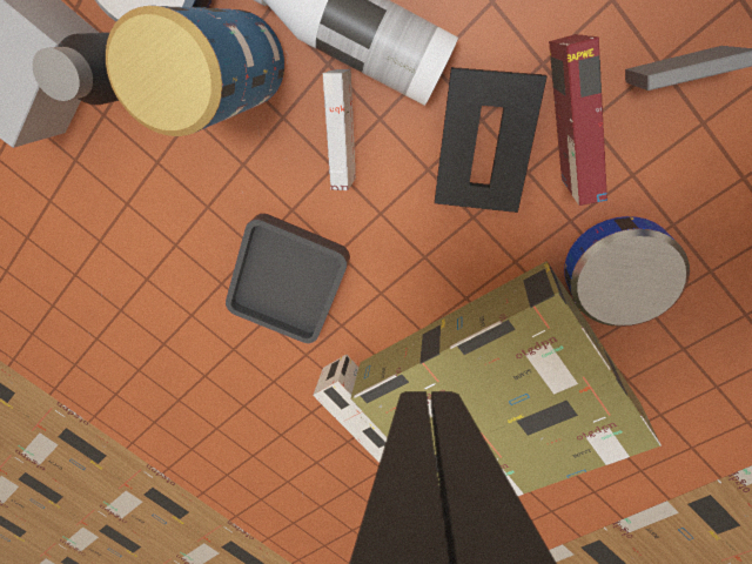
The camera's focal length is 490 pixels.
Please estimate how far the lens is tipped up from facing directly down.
29°
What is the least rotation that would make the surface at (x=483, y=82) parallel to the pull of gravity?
90°
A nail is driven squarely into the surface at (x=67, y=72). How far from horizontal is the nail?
90°
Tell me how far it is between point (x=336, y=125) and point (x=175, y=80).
12 centimetres
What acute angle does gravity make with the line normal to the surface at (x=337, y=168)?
0°
